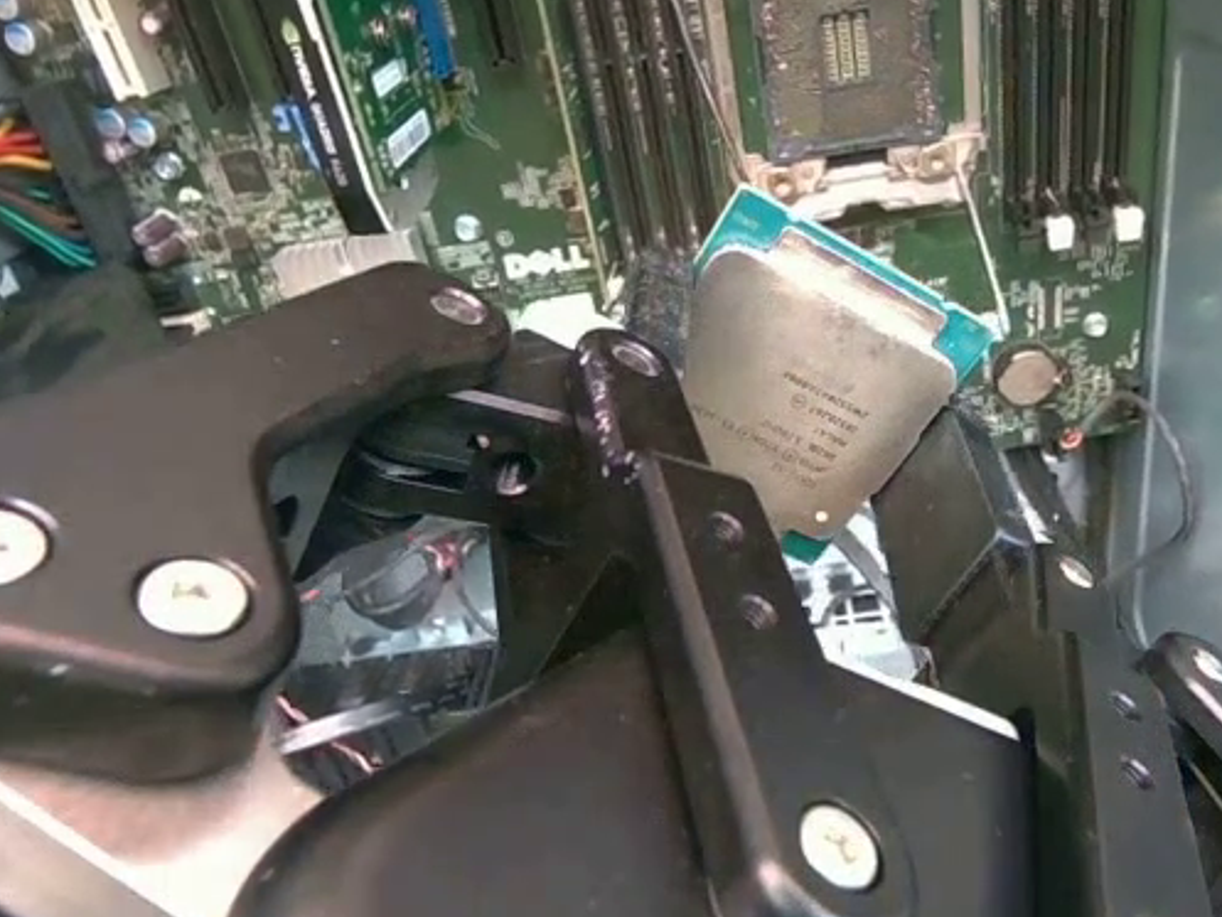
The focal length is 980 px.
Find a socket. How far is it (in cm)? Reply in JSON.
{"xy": [847, 28], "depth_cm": 27.4}
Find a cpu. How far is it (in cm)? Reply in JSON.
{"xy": [829, 397], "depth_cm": 14.5}
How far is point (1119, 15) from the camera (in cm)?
27.4
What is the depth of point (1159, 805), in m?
0.083
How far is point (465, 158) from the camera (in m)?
0.292
